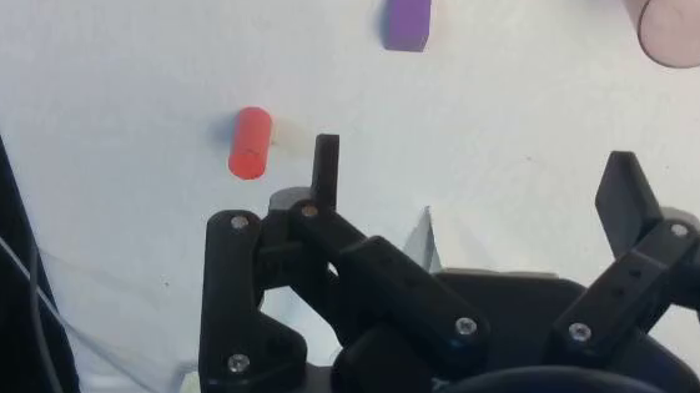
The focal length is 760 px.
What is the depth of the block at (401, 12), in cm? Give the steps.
Actual span ≈ 3.0 cm
Opposite edges: (387, 12), (429, 14)
Apparent span = sqrt((429 - 387)^2 + (14 - 12)^2) = 42 px
Distance from the camera = focal length * actual span / apparent span = 760 * 3.0 / 42 = 54.3 cm
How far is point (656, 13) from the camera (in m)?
0.460
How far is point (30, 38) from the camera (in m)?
0.575
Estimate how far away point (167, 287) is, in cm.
77.6
